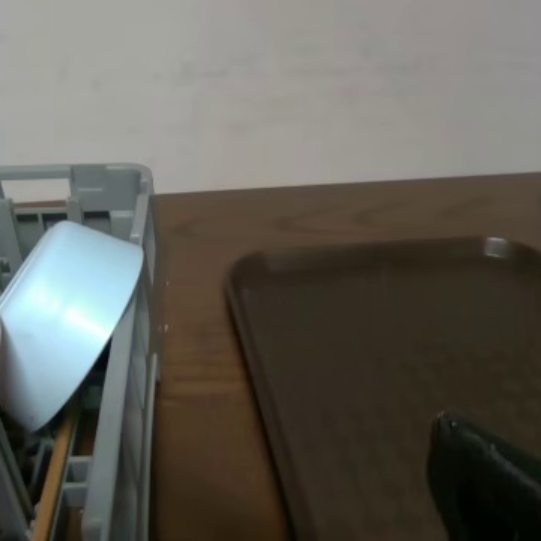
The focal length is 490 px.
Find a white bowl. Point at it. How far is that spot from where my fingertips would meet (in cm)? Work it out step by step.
Where the fingertips would meet: pixel (196, 443), depth ≈ 9.5 cm
White bowl: pixel (59, 307), depth ≈ 22.8 cm
Ahead = object depth − fingertip depth = 22.8 − 9.5 = 13.3 cm
Right of the fingertips ≈ -6.5 cm
Down from the fingertips ≈ -1.7 cm
Straight-line distance = √(ahead² + right² + down²) = √(13.3² + (-6.5)² + (-1.7)²) = 14.9 cm
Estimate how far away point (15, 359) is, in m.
0.223
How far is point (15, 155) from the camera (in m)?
0.575
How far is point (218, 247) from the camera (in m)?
0.496
